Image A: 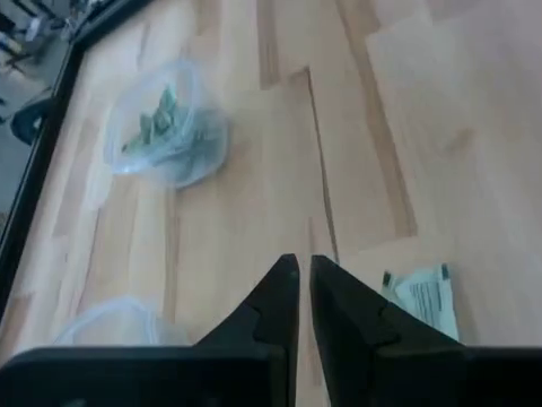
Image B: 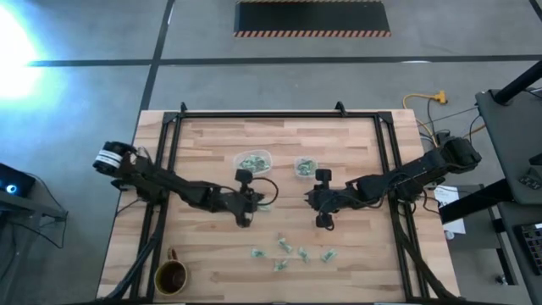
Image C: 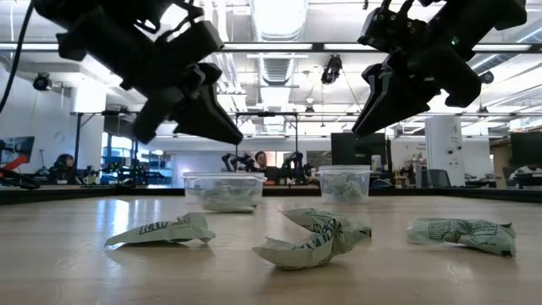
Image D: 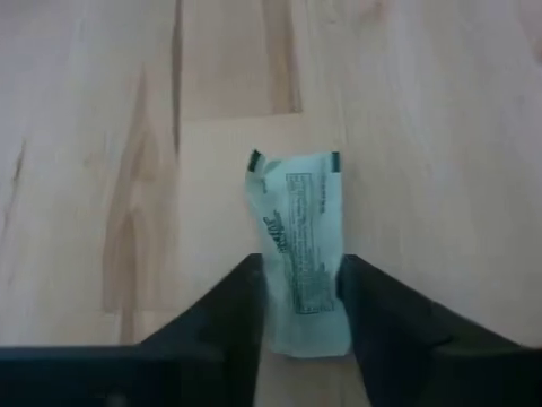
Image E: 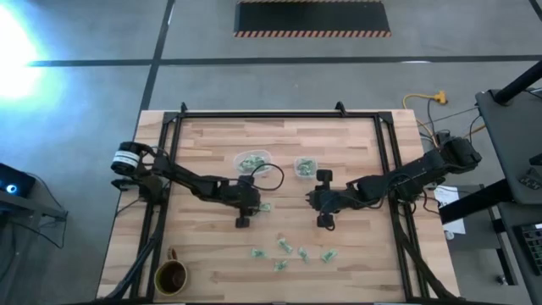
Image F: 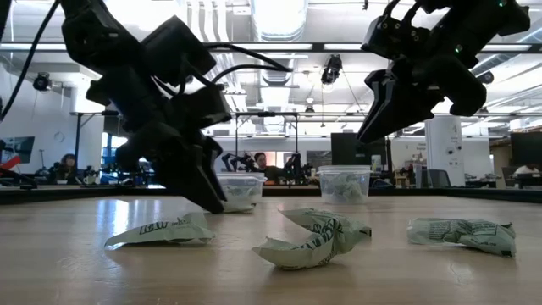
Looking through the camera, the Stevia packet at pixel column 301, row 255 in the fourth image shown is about 92mm away.
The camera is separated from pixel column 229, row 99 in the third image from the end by 116mm.
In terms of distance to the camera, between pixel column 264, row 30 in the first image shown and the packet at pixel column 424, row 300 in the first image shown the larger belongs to pixel column 264, row 30 in the first image shown.
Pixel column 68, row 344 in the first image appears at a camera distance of 292mm.
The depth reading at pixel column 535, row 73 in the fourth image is 115mm.
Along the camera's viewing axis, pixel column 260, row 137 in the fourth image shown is 112mm out.
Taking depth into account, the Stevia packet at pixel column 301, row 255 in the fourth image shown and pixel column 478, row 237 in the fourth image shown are 50mm apart.
